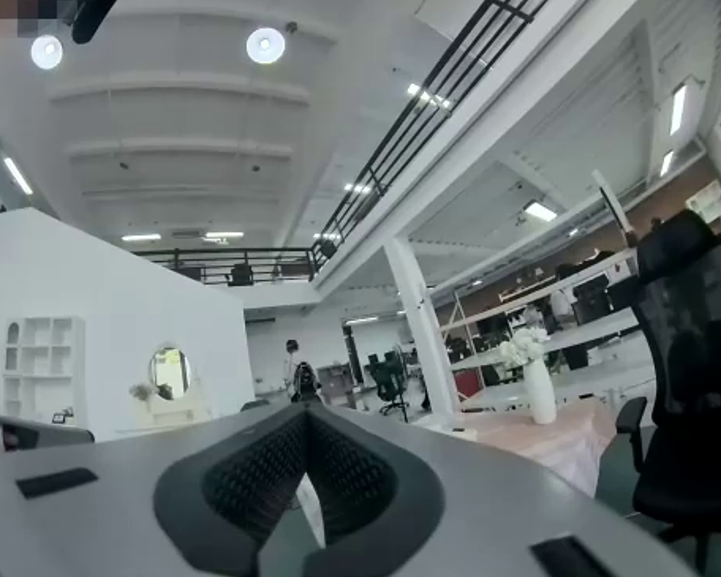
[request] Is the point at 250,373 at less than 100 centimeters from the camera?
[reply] no
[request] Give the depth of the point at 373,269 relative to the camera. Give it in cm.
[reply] approx. 449.1 centimeters
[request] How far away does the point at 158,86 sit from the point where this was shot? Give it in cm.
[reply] approx. 254.8 centimeters
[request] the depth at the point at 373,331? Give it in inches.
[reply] approx. 240.1 inches
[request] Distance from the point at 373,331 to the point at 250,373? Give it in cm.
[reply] approx. 401.7 centimeters
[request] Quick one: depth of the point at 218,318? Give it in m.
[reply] approx. 2.435 meters
